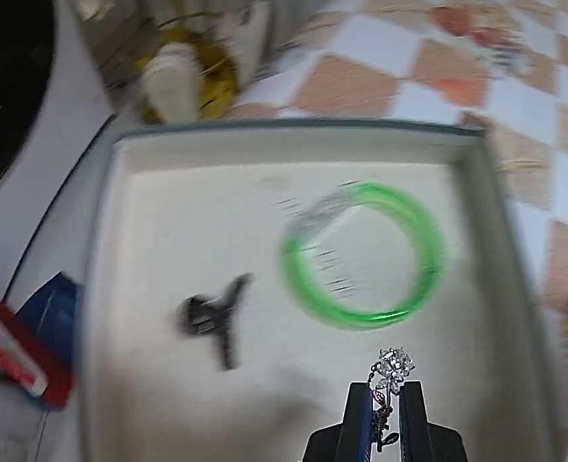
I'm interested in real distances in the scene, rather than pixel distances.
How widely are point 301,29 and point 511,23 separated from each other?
21.4 centimetres

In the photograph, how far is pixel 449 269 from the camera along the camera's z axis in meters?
0.21

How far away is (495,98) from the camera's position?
28.0cm

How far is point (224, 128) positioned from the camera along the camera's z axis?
8.59 inches

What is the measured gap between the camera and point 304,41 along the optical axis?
12.05 inches

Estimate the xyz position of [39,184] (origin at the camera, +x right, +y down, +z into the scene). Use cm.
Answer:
(-56.5, -12.1, 82.2)

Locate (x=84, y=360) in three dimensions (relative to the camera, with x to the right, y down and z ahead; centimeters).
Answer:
(-9.4, 5.3, 16.6)

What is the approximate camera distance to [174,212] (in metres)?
0.23

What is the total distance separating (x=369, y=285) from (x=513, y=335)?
78mm

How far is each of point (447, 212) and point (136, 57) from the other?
119.6 centimetres

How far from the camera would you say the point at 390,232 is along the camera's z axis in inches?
8.65

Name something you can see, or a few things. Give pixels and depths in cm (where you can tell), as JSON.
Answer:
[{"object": "green bangle", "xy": [363, 257]}, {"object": "small sparkling silver charm", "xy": [394, 367], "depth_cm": 12.5}, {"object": "small black clip", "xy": [212, 313], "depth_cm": 18.9}, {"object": "white tray", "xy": [156, 206], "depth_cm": 23.2}]

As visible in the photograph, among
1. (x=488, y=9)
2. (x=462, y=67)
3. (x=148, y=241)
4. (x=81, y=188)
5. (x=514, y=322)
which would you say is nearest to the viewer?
(x=514, y=322)

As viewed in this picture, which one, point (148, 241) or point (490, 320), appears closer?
point (490, 320)

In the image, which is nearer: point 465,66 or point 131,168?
point 131,168

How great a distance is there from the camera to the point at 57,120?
0.81m

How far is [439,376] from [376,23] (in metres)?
0.28

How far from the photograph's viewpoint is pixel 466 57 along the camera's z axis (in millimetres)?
301
